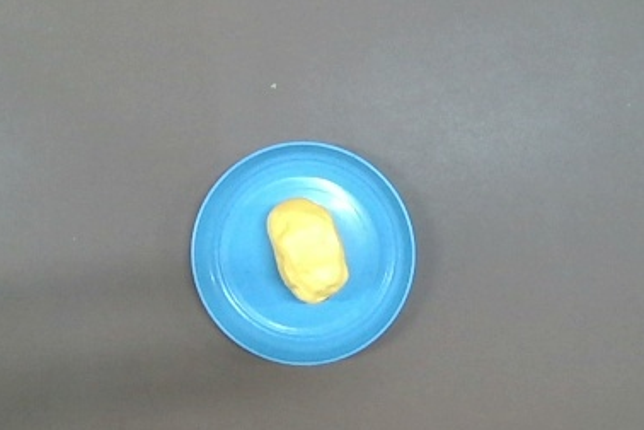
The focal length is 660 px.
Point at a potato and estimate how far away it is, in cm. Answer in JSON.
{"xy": [305, 253], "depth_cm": 54.8}
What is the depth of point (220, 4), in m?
0.581
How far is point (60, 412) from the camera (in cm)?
62.4
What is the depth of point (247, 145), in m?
0.592
